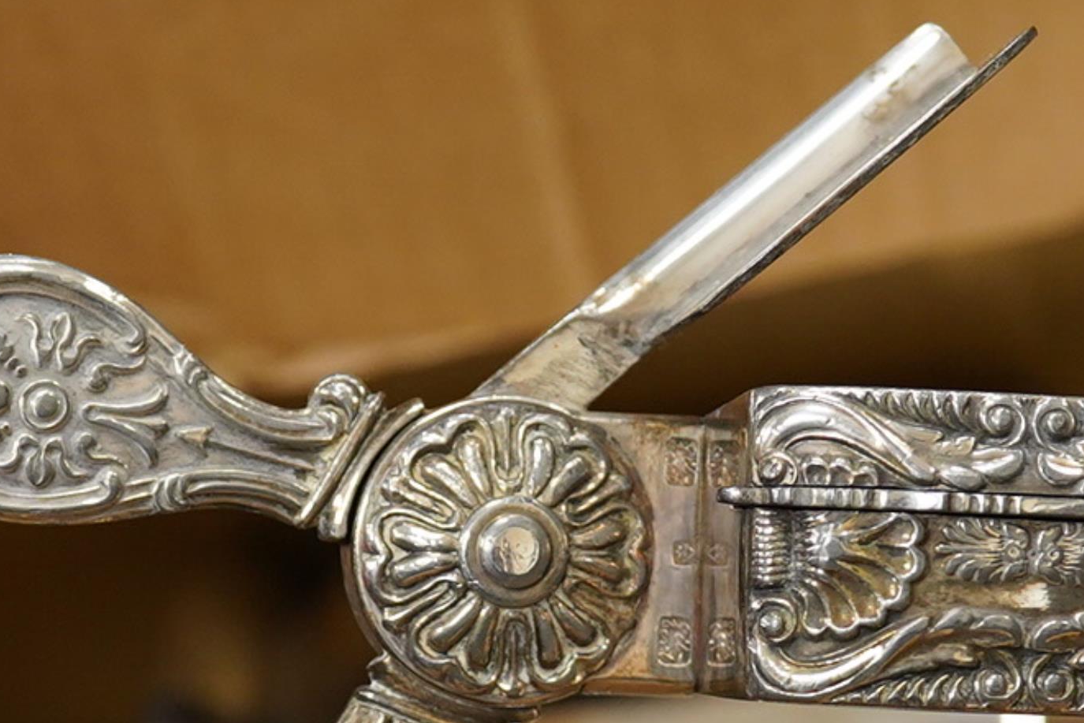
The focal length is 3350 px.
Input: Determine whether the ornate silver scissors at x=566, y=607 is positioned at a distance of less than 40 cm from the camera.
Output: Yes
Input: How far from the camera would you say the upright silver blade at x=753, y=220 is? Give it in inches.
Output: 10.0 in
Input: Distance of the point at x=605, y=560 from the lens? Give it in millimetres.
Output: 249 mm
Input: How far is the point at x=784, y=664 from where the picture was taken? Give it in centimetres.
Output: 24.8 cm
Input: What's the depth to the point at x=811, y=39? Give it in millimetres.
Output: 343 mm
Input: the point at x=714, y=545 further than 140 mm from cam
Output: Yes
